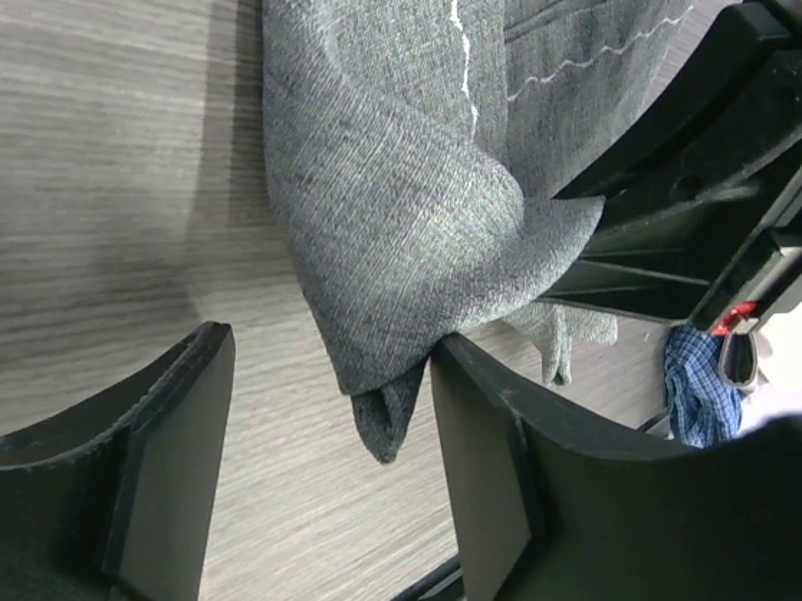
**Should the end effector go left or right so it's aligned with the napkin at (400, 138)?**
right

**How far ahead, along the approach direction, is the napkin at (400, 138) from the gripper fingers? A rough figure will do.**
0.04m

